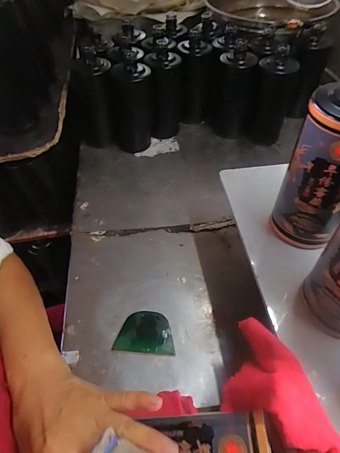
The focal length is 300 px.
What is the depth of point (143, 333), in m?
0.41
